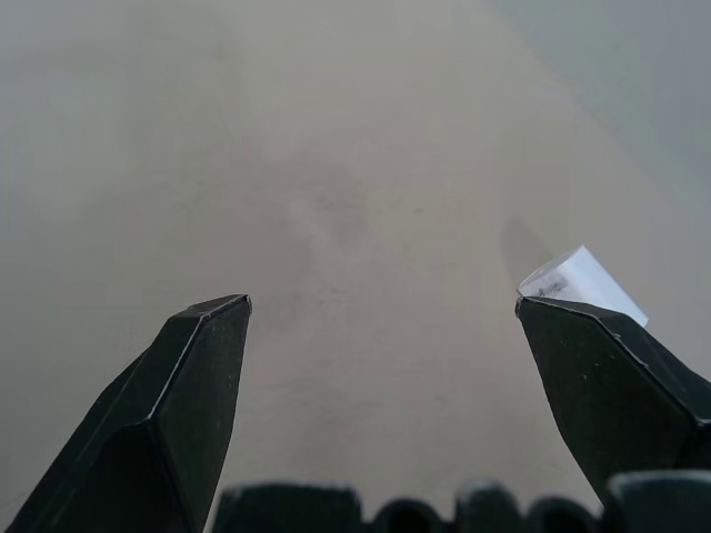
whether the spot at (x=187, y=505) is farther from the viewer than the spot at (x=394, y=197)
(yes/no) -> no
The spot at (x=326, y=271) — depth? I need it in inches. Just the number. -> 8.1
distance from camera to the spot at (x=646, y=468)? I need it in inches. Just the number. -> 2.6
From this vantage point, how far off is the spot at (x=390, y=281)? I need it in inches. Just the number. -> 8.5
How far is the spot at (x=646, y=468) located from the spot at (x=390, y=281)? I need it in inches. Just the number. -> 6.1
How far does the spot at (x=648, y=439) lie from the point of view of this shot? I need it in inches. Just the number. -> 2.5
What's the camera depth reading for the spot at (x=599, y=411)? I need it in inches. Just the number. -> 2.9
